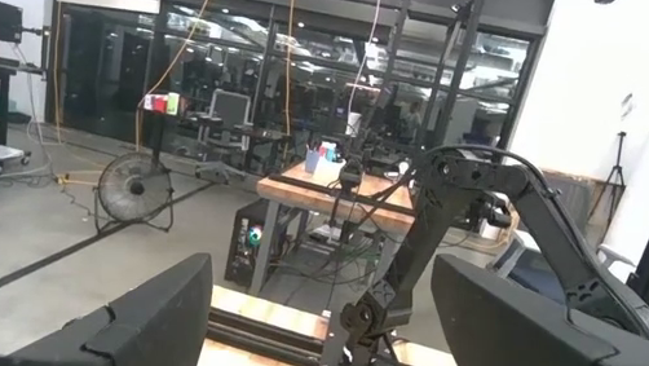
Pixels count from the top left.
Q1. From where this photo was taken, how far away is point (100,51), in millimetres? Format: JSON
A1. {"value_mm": 4706}

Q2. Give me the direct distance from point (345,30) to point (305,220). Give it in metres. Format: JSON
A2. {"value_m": 2.589}

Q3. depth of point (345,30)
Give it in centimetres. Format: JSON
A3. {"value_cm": 472.7}

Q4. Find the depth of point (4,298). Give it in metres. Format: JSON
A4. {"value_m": 1.989}

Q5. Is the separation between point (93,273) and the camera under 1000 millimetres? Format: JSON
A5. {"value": false}

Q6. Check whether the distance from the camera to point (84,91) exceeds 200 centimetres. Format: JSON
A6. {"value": true}

